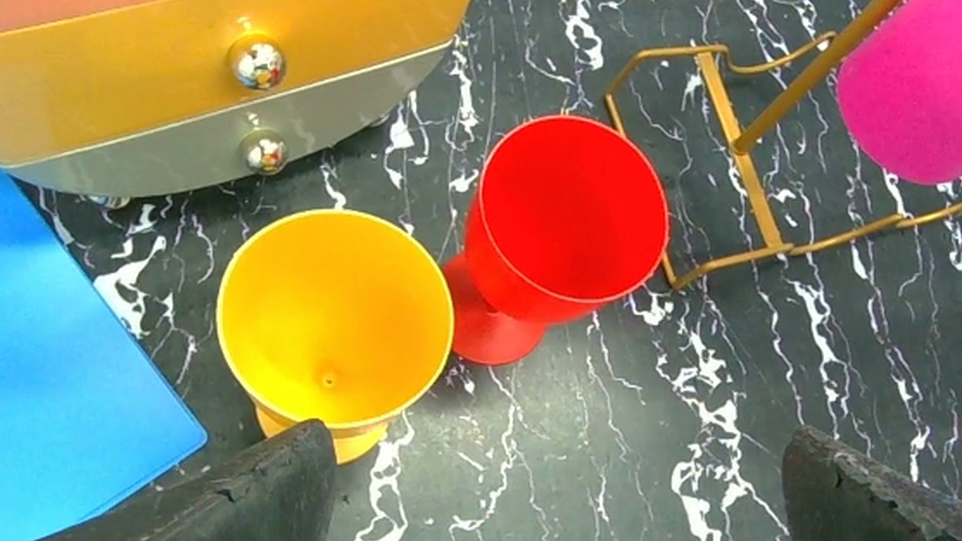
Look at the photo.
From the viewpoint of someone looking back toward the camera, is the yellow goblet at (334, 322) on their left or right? right
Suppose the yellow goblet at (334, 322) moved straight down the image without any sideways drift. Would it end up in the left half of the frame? yes
